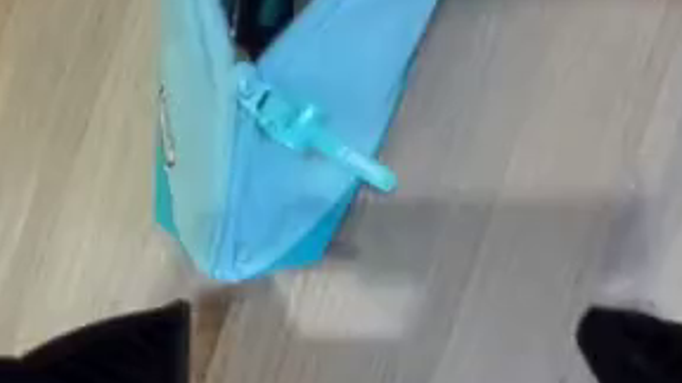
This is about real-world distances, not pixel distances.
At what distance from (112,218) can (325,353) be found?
4.50 inches

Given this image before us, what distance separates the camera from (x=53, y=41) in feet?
1.305

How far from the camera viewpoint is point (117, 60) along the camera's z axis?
395 mm

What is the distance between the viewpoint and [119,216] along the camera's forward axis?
0.385 metres

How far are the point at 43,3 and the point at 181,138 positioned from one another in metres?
0.127

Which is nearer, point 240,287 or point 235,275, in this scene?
point 235,275

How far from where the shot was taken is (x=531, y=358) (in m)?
0.367

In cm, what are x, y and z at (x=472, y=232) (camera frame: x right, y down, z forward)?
(5.3, 1.8, 37.5)

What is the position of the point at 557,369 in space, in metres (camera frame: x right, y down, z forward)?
(0.086, 0.073, 0.366)

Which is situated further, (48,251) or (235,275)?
(48,251)

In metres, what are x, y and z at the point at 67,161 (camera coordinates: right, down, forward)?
(-0.127, -0.014, 0.390)

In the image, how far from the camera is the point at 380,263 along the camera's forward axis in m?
0.375

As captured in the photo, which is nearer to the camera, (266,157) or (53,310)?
(266,157)

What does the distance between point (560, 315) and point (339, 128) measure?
0.122 m

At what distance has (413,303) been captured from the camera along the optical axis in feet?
1.221

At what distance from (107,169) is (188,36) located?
0.368ft

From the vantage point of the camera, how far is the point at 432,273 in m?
0.374

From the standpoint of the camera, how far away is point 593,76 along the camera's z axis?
38.0 cm

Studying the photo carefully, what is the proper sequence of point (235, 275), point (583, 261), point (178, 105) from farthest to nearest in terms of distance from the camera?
point (583, 261), point (235, 275), point (178, 105)

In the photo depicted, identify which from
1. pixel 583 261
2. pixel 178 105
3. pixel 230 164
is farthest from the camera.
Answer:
pixel 583 261

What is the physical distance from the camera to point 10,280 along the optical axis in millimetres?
385

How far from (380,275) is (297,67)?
4.31 inches

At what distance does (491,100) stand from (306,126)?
104mm
